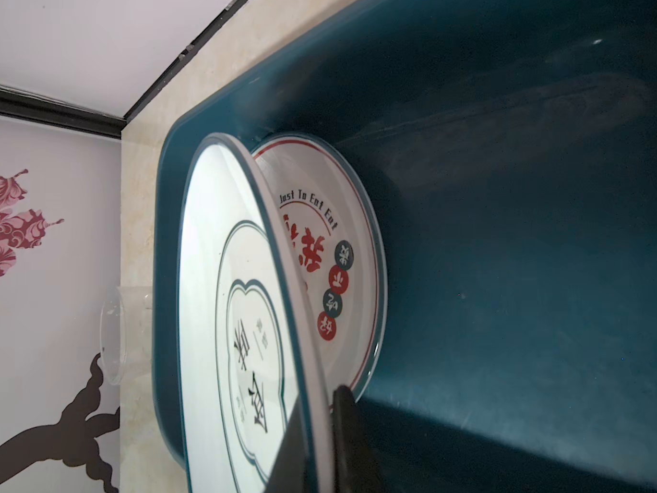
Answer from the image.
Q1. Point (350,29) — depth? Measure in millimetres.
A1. Around 143mm

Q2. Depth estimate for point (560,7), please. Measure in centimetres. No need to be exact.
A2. Around 12cm

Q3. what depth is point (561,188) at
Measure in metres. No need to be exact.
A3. Around 0.14m

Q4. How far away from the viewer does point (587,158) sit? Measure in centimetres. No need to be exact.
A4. Around 14cm

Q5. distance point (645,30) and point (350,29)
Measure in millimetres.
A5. Around 116mm

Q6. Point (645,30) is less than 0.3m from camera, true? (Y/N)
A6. Y

